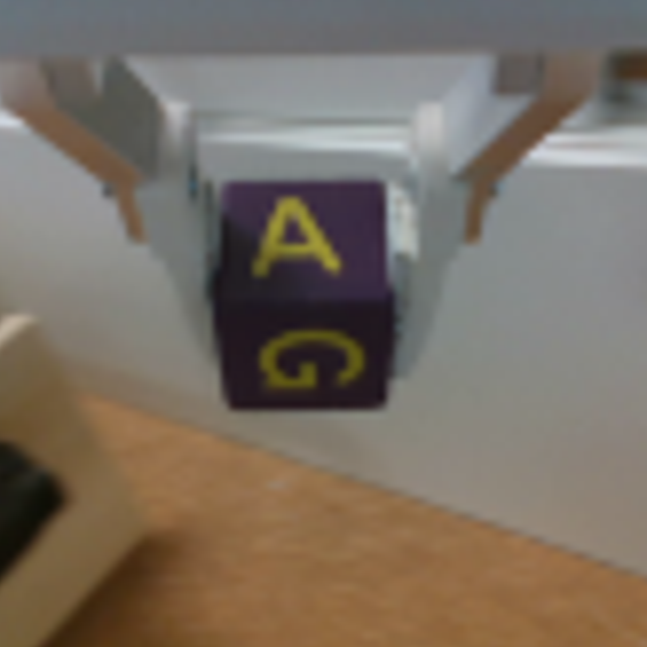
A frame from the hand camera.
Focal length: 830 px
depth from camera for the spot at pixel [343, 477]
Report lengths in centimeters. 55.5
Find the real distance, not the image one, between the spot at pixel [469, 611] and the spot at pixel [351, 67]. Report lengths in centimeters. 29.4
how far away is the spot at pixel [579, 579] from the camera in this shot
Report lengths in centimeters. 45.8
